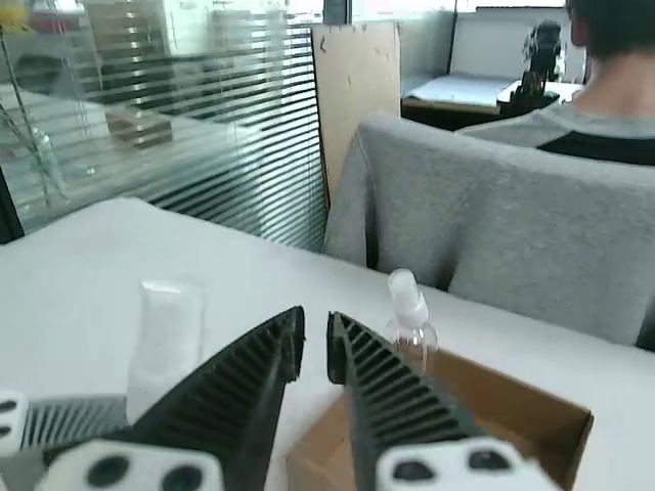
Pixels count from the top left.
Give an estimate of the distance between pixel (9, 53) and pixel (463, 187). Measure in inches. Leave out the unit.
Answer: 23.7
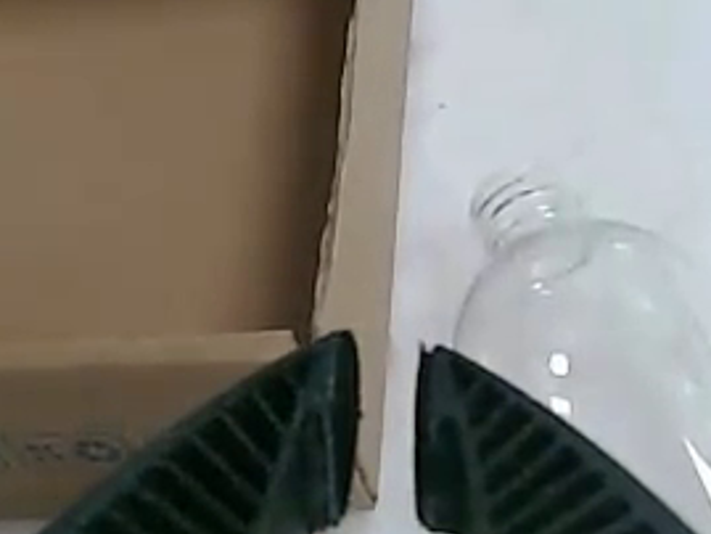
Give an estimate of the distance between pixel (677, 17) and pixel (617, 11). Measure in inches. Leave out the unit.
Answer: 0.6
